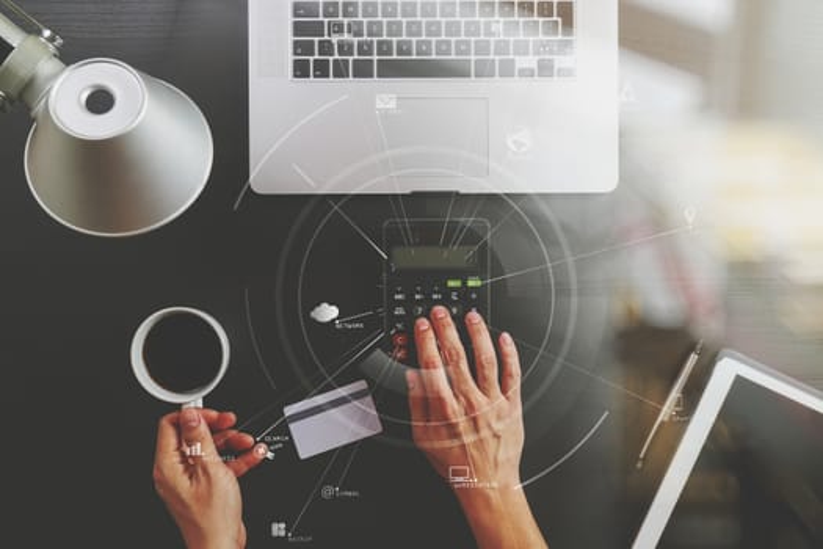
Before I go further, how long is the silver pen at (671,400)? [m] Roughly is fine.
0.14 m or so.
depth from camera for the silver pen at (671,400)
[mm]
1044 mm or so.
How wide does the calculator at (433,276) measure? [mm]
I'd estimate 115 mm.
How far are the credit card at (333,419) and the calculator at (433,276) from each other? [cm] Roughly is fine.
My estimate is 17 cm.
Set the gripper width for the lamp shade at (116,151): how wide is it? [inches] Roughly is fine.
It's about 6 in across.
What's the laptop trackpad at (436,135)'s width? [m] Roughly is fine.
The laptop trackpad at (436,135): about 0.10 m.
